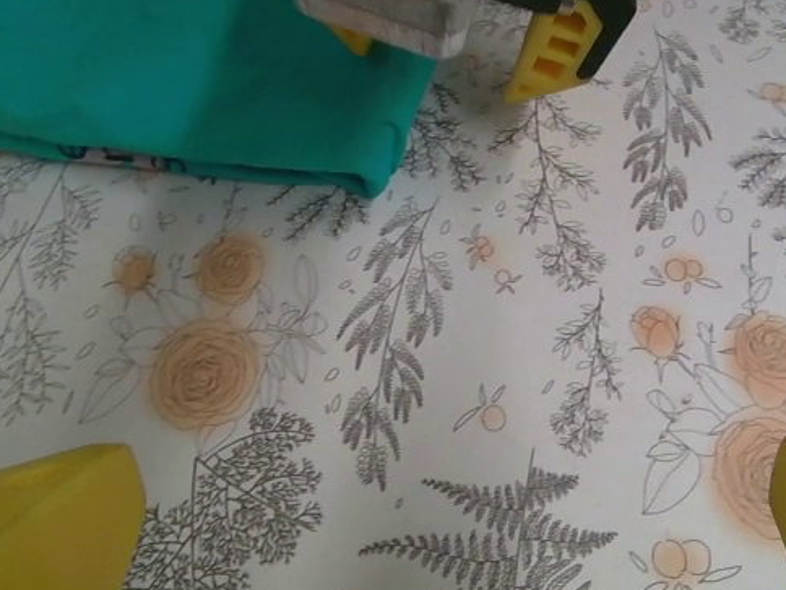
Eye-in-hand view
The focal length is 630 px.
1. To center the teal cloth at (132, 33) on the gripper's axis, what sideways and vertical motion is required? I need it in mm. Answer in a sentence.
It's 142 mm left and 32 mm up.
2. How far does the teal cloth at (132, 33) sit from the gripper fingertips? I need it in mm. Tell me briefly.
roughly 267 mm
